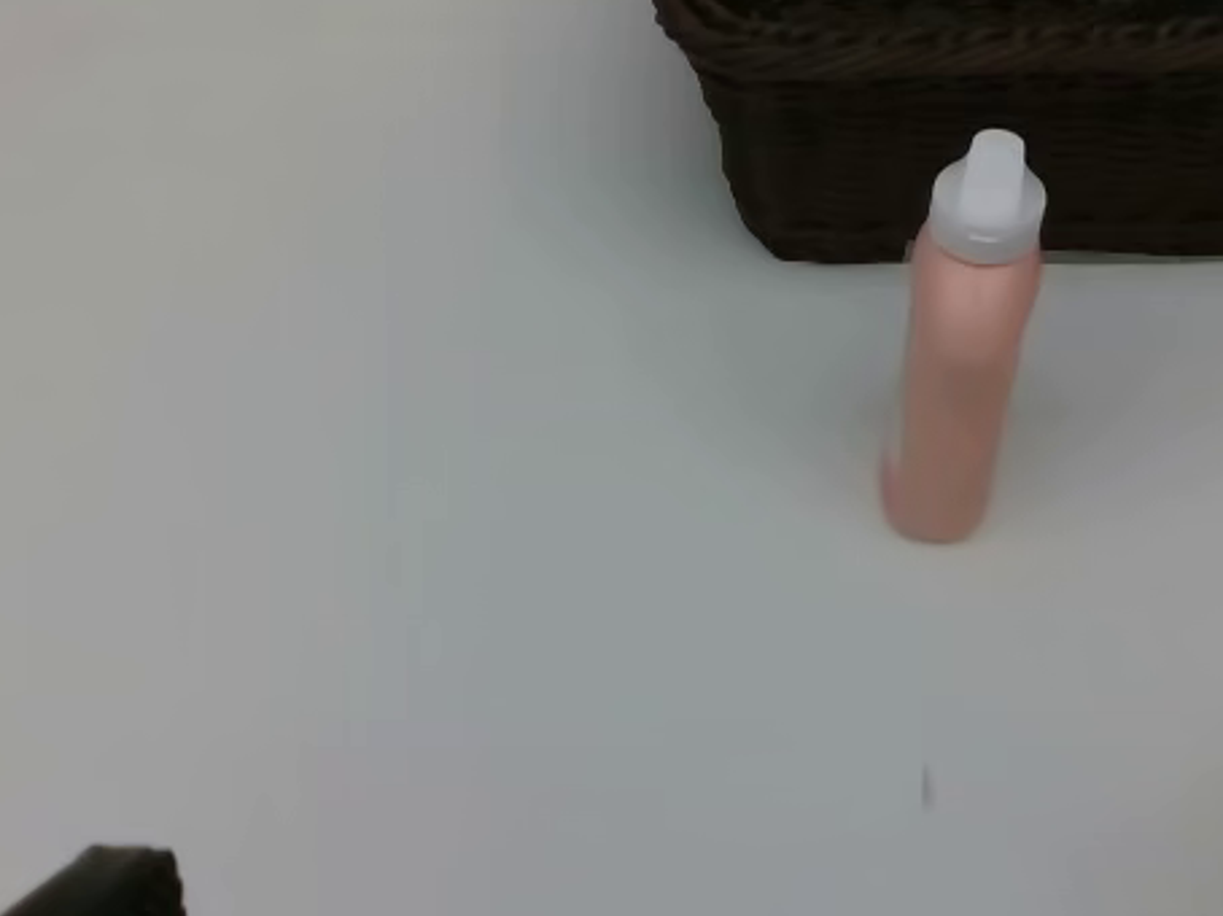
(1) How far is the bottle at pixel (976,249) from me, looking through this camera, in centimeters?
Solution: approximately 39.2 centimeters
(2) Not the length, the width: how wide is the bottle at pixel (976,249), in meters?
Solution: approximately 0.028 meters
